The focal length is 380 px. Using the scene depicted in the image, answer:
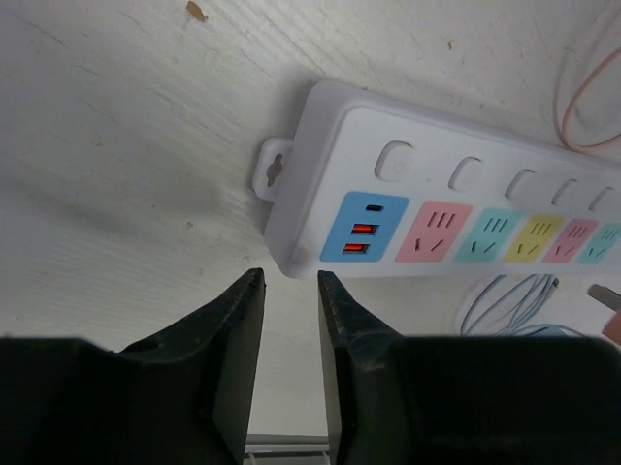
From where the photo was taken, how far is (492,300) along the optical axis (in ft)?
1.023

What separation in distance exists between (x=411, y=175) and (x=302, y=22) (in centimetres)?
7.0

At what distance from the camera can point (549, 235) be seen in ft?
0.744

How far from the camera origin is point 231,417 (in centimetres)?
8.5

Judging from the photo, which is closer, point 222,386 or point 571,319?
point 222,386

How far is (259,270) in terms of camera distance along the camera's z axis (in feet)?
0.464

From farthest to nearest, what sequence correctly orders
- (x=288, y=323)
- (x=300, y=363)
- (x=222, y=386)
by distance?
(x=300, y=363) → (x=288, y=323) → (x=222, y=386)

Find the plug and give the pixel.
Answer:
(616, 328)

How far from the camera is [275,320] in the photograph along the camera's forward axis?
219 millimetres

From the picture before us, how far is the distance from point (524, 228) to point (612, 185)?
0.224 ft

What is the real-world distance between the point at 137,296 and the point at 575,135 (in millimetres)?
266

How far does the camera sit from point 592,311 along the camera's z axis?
428 millimetres

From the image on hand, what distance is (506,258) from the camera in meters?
0.222

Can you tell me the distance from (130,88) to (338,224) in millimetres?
88

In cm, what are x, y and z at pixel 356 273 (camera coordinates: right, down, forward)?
(2.4, 1.7, 17.5)

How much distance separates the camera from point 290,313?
0.723 feet

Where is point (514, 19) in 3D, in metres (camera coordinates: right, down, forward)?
(0.094, -0.096, 0.167)
